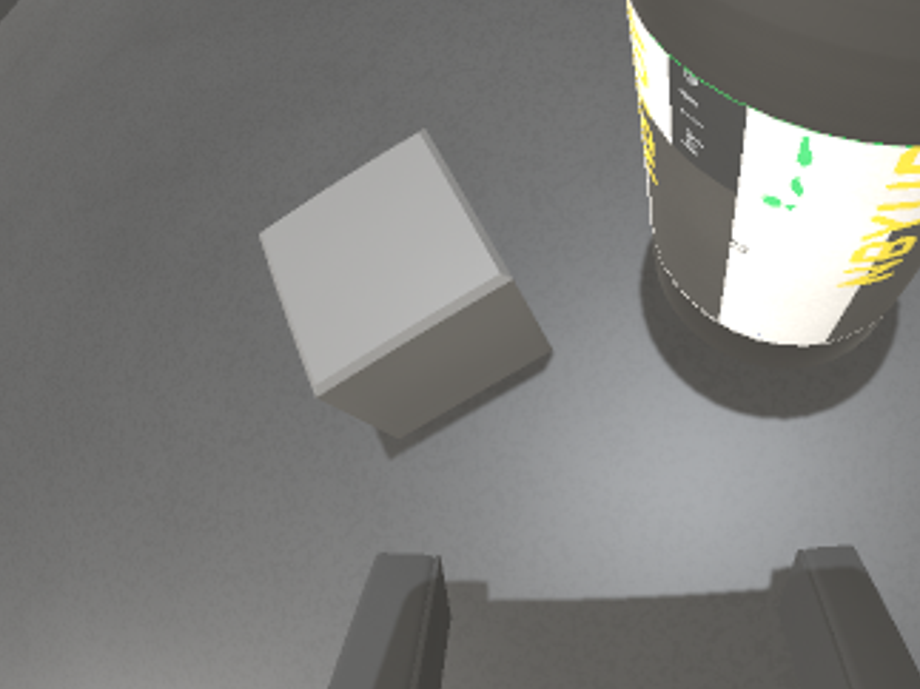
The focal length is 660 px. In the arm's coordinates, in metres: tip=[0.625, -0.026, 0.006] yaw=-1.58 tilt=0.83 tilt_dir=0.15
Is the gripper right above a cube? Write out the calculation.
Cube: at (400, 291)
Where the gripper would land if lowered straight down: (629, 584)
Error right in the image ≈ -0.033 m
Error up in the image ≈ 0.047 m
Image right, in the arm's axes = (cos(yaw), sin(yaw)) = (cos(-1.58), sin(-1.58)) = (-0.009, -1.000)
Image up, in the arm's axes = (-sin(yaw), cos(yaw)) = (1.000, -0.009)
Move = error right · image right + error up · image up = -0.033 · (-0.009, -1.000) + 0.047 · (1.000, -0.009) = (0.047, 0.033) m
New position = tip + move = (0.625, -0.026) + (0.047, 0.033) = (0.672, 0.007) m
Distance to move = √(0.047² + 0.033²) = 0.057 m
Lined up (within 0.02 m)? 0.057 ≥ 0.02, so no
